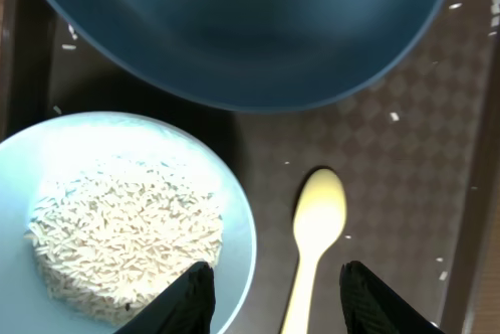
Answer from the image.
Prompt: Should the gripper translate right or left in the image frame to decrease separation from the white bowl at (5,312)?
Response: left

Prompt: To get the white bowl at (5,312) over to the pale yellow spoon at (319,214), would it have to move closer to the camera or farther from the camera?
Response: farther

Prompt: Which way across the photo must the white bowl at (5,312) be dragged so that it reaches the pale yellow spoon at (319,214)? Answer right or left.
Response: right

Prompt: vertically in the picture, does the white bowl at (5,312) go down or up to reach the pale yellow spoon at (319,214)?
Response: up

